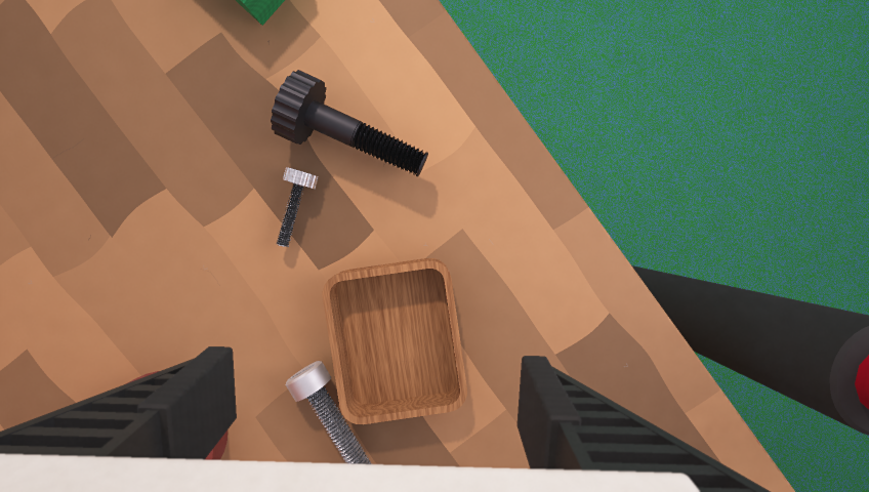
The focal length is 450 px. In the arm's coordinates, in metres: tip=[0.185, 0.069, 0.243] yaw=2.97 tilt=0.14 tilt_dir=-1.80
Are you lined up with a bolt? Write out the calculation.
Bolt: at (294, 202)
Going straight down, the gripper lands at: (414, 271)
Gap right in the image ≈ -0.090 m
Gap up in the image ≈ 0.049 m
Image right, in the arm's axes = (cos(yaw), sin(yaw)) = (cos(2.97), sin(2.97)) = (-0.985, 0.171)
Image up, in the arm's axes = (-sin(yaw), cos(yaw)) = (-0.171, -0.985)
Move = gap right · image right + gap up · image up = -0.090 · (-0.985, 0.171) + 0.049 · (-0.171, -0.985) = (0.080, -0.064) m
Goal = tip + move = (0.185, 0.069) + (0.080, -0.064) = (0.265, 0.005) m
Length of the move = √(0.080² + (-0.064)²) = 0.102 m
Lined up (within 0.02 m)? 0.102 ≥ 0.02, so no
